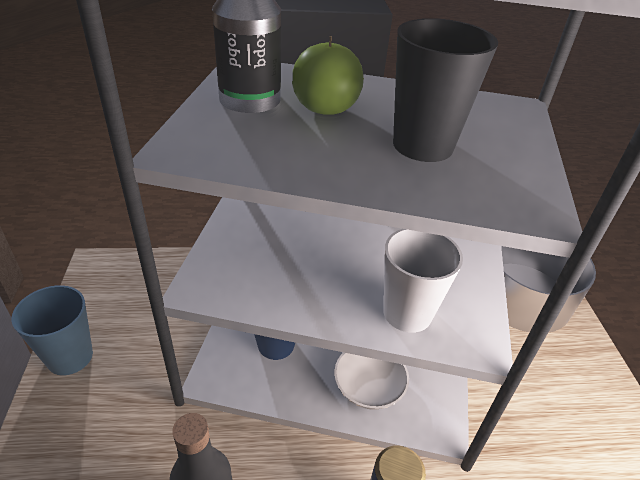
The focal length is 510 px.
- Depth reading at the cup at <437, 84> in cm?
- 42.9 centimetres from the camera.
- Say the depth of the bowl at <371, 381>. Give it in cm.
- Maybe 73.4 centimetres.
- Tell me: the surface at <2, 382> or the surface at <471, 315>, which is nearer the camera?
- Looks like the surface at <471, 315>.
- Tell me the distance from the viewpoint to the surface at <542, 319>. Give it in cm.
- About 46.5 centimetres.
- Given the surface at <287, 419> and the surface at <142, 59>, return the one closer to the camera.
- Pretty sure it's the surface at <287, 419>.
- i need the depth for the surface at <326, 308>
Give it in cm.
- The camera is 59.1 centimetres from the surface at <326, 308>.
